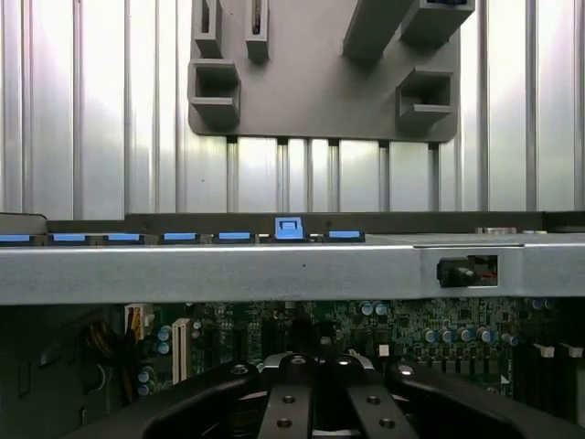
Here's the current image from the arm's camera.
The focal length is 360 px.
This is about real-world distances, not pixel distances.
The distance of the point at (415, 326) from the point at (465, 313) is about 38 mm.
The depth of the point at (20, 210) is 272 mm.
The distance between the lens and the point at (356, 197) is 279 mm.
Of the two, the point at (74, 332) and the point at (135, 17), the one nearest the camera is the point at (74, 332).
Seen from the camera, the point at (495, 388) lies at a depth of 262 mm.
In the real scene, the point at (135, 17) and the point at (74, 332) are separated by 238 mm, point to point.
